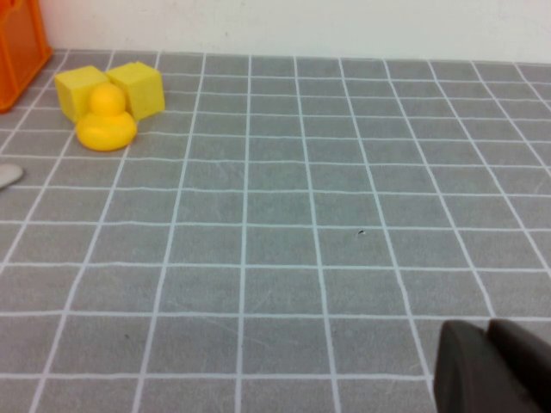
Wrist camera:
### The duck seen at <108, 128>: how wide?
41 millimetres

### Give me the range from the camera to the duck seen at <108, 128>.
410 millimetres

